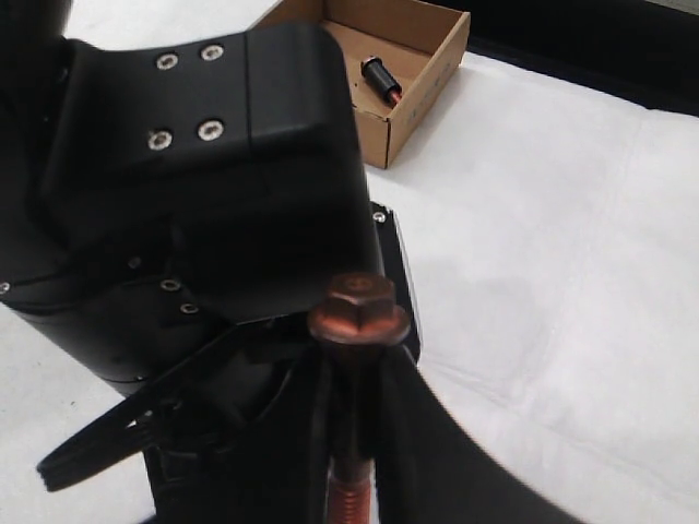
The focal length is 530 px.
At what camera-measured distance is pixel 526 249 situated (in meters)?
0.37

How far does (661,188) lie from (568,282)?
117 mm

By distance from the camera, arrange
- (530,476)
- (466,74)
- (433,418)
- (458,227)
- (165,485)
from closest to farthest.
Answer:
(433,418) → (165,485) → (530,476) → (458,227) → (466,74)

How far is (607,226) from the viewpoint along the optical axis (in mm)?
378

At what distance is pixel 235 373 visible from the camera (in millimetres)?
155

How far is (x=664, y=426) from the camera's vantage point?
11.79 inches

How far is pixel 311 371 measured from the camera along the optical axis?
3.89 inches

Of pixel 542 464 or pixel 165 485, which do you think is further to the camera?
pixel 542 464

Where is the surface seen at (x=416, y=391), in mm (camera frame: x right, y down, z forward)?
(10, 26, 92)

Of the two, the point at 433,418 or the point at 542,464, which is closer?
the point at 433,418

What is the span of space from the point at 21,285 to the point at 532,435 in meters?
0.27

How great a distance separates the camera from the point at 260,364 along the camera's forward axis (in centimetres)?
15.7

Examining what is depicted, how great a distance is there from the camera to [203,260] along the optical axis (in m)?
0.11

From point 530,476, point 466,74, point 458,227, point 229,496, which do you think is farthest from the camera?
point 466,74

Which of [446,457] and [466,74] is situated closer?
[446,457]

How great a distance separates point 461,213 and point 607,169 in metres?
0.12

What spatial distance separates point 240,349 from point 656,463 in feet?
0.83

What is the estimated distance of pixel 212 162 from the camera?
100mm

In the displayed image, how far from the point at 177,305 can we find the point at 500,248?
27.9cm

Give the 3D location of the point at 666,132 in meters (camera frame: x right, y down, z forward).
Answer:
(0.247, -0.085, 0.430)

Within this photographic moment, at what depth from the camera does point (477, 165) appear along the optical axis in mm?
411

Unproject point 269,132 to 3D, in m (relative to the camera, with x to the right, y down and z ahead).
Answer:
(-0.016, -0.020, 0.100)

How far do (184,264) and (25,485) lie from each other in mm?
247
